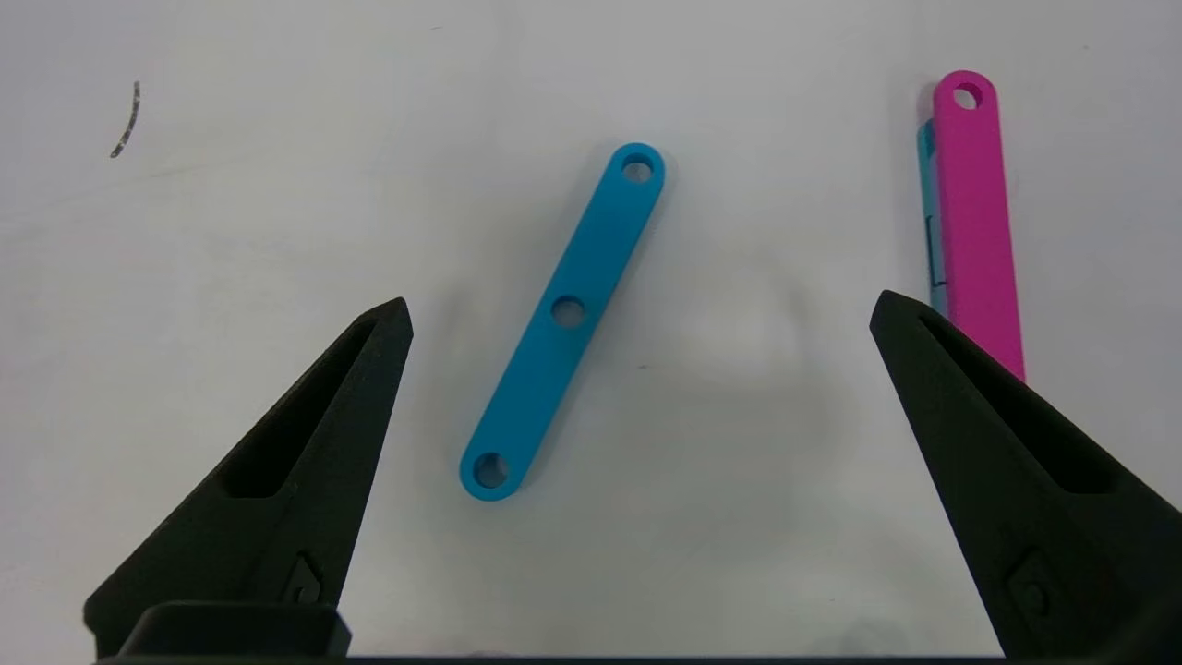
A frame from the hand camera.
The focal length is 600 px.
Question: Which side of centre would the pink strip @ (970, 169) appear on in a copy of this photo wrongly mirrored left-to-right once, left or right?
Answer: left

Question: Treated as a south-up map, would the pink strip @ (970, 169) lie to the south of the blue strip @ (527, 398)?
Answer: yes

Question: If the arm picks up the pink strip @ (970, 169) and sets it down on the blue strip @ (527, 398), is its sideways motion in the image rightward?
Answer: no

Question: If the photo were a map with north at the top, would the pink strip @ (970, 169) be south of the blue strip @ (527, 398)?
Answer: no

